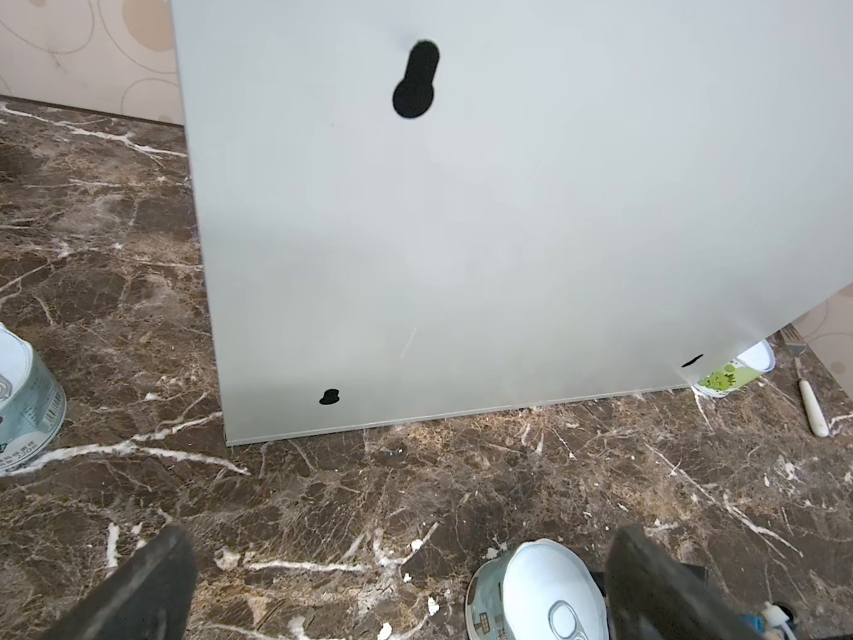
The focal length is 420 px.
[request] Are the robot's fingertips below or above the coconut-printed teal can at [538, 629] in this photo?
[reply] above
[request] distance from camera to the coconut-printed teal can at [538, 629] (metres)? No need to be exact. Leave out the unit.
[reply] 0.26
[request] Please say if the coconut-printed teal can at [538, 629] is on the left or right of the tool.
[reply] right
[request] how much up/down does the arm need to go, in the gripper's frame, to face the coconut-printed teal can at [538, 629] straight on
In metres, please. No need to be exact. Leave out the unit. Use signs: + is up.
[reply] -0.19
